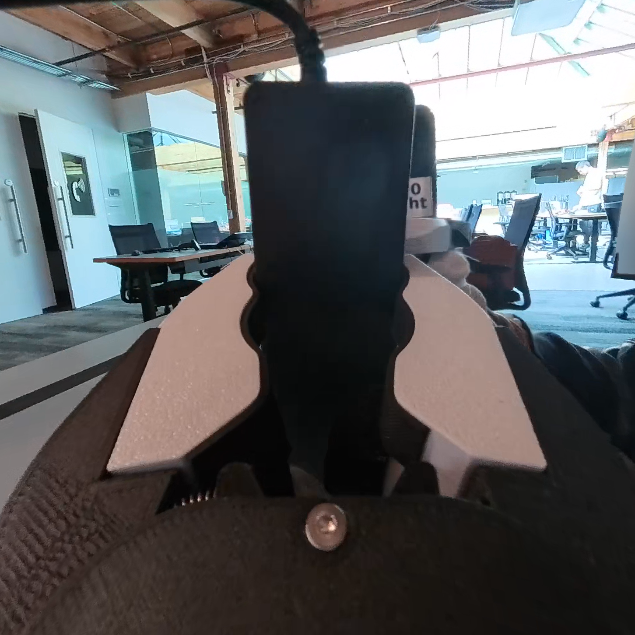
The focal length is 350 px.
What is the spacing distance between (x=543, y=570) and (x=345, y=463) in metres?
0.087

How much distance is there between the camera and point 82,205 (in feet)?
15.467

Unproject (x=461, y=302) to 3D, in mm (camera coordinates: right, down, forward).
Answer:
(41, -5, 98)

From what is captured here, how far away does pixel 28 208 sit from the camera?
4243 mm

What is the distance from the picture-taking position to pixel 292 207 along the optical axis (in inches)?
3.84

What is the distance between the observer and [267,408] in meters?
0.077

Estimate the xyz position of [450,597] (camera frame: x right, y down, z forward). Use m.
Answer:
(0.017, 0.034, 0.046)

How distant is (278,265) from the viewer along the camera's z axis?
10.6cm

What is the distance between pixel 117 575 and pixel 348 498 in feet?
0.102

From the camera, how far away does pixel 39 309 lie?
450.0 centimetres

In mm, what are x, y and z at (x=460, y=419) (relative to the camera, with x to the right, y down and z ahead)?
(28, 19, 70)

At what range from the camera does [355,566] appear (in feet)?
0.161

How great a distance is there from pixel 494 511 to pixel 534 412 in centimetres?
2.4

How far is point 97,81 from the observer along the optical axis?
174.51 inches

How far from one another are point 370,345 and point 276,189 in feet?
0.187

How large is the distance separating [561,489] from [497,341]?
0.035 m

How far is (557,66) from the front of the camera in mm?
4228

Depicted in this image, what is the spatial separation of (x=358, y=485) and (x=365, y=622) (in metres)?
0.091
